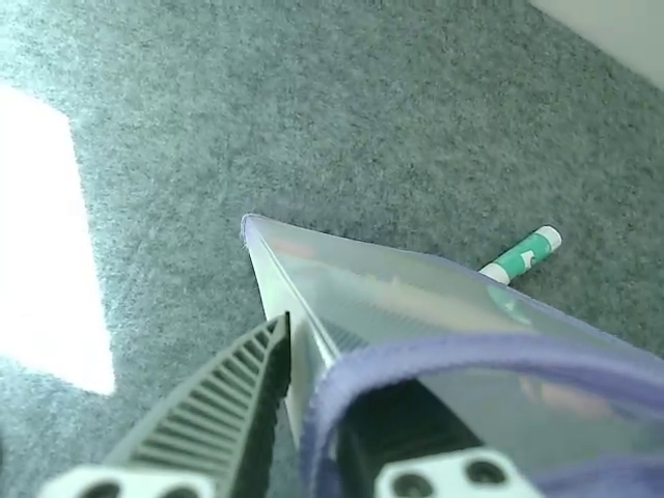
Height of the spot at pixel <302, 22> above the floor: 0.0 cm
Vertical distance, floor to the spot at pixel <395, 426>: 21.1 cm
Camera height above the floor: 29.7 cm
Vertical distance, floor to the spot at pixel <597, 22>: 1.8 cm
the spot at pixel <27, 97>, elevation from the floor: 0.0 cm
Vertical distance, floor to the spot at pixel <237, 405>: 19.7 cm
